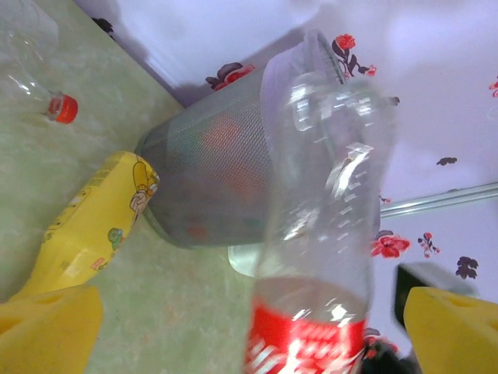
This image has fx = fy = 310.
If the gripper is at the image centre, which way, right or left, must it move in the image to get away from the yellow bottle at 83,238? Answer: right
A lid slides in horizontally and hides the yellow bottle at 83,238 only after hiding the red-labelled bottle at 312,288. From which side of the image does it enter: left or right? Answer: right
